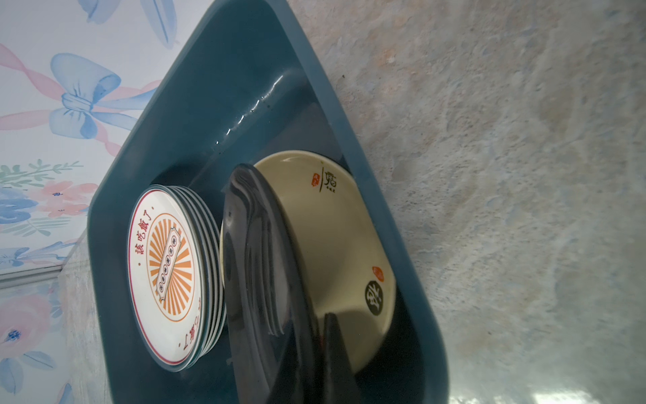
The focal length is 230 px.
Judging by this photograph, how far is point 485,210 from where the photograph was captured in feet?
0.429

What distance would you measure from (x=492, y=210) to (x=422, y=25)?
0.117m

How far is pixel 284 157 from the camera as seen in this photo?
0.166m

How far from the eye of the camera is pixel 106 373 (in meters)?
0.255

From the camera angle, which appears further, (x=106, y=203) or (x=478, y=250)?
(x=106, y=203)

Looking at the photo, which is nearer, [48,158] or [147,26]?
[147,26]

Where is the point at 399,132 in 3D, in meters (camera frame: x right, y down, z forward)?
(0.062, -0.045, 0.155)

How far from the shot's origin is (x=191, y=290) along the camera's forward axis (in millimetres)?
232

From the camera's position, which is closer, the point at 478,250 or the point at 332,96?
the point at 332,96

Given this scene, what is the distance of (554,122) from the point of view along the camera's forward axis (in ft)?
0.378

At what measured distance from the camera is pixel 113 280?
0.291 m

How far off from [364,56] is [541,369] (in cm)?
20.7

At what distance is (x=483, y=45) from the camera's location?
0.130m

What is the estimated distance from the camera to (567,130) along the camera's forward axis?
0.113 m

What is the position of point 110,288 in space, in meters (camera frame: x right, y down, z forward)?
(-0.251, 0.102, 0.286)

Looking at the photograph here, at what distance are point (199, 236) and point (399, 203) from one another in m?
0.173

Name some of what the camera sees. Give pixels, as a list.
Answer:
- pale yellow plate [331,223]
- black plate [259,266]

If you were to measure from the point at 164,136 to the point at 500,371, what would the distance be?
1.011 feet
